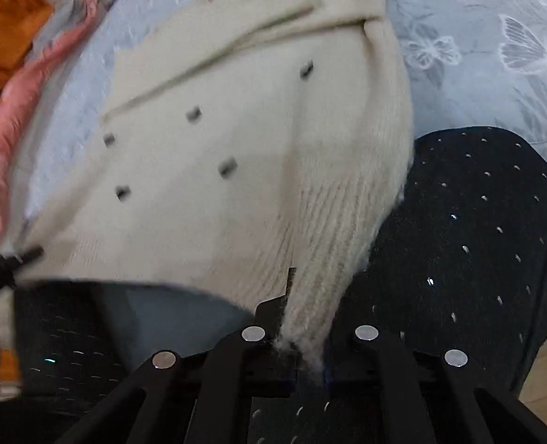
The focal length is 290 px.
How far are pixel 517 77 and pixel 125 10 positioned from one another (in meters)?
1.052

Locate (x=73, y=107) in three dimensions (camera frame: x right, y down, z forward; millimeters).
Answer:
(-525, -278, 567)

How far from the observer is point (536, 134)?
0.170m

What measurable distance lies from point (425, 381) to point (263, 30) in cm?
32.7

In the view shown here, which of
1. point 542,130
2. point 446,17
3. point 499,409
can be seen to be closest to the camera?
point 499,409

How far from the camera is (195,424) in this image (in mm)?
50

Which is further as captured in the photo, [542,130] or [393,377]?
[542,130]

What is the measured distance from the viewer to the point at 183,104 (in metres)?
0.276

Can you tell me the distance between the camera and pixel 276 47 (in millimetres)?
250

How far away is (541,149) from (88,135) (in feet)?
2.270

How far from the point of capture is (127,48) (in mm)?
515

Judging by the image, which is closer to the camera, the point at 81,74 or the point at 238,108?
the point at 238,108

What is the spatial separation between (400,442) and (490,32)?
1.230 ft

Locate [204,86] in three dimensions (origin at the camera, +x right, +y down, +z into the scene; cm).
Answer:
(-7.6, -14.0, 27.3)

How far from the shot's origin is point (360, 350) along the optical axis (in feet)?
0.247

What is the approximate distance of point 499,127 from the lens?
0.188m

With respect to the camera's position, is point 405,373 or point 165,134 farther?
point 165,134

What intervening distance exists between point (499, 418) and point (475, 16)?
1.273 feet

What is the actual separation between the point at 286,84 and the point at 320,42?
0.060m

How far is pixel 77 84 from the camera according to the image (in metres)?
0.619

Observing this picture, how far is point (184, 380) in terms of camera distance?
0.068 metres

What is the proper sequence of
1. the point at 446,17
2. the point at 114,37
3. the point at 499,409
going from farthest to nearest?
the point at 114,37 > the point at 446,17 > the point at 499,409

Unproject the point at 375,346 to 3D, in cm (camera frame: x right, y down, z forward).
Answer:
(2.8, 3.6, 7.3)
